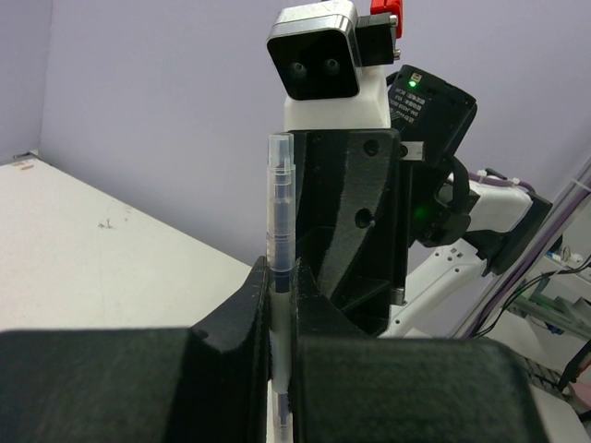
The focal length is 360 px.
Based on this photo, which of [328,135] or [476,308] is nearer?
[328,135]

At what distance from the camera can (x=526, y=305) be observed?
3.681ft

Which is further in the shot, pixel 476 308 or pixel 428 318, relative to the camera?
pixel 428 318

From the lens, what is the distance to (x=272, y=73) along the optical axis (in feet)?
2.191

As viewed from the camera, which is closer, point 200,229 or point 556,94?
point 556,94

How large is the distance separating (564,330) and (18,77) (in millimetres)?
1589

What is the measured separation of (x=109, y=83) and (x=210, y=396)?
0.857 m

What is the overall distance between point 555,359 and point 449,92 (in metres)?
1.044

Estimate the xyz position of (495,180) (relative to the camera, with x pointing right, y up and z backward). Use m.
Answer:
(0.249, 0.056, -0.459)

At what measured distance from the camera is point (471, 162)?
65.4 centimetres

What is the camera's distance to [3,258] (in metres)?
0.530

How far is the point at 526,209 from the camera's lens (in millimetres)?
453

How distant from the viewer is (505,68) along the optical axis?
589mm

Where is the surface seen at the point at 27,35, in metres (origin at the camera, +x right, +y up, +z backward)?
(-0.524, 0.361, -0.682)

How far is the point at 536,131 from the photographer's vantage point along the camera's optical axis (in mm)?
612

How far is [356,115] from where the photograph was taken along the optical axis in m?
0.186

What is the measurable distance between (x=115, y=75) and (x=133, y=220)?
11.77 inches
